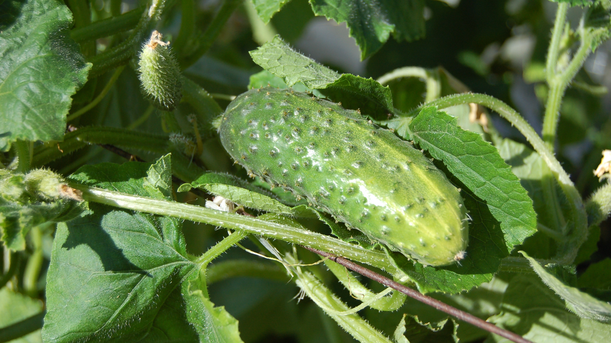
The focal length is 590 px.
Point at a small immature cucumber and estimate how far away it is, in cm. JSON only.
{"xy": [347, 170], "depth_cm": 20.2}
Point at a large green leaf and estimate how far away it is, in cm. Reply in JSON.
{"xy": [478, 171], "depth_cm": 21.1}
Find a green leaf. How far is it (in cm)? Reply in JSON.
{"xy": [118, 266], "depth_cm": 21.5}
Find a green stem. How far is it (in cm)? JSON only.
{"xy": [238, 223], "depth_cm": 21.1}
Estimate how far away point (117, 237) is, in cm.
21.8
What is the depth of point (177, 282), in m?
0.222
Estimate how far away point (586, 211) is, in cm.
24.1
